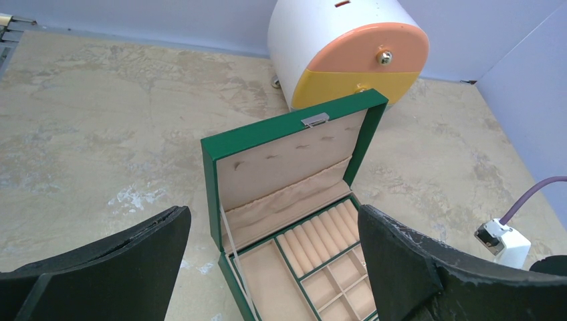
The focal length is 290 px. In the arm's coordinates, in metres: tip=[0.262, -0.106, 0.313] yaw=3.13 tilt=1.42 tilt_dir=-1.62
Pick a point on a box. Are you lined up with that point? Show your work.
Box: at (282, 163)
Going straight down, the gripper lands at: (223, 299)
Gap right in the image ~ 0.041 m
Gap up in the image ~ 0.128 m
Image right, in the arm's axes = (cos(yaw), sin(yaw)) = (cos(3.13), sin(3.13)) = (-1.000, 0.012)
Image up, in the arm's axes = (-sin(yaw), cos(yaw)) = (-0.012, -1.000)
Move = gap right * image right + gap up * image up = 0.041 * (-1.000, 0.012) + 0.128 * (-0.012, -1.000) = (-0.043, -0.128) m
Target = tip + move = (0.262, -0.106) + (-0.043, -0.128) = (0.219, -0.234) m
Distance to move = sqrt((-0.043)**2 + (-0.128)**2) = 0.135 m
Lined up (within 0.02 m)? 0.135 >= 0.02, so no
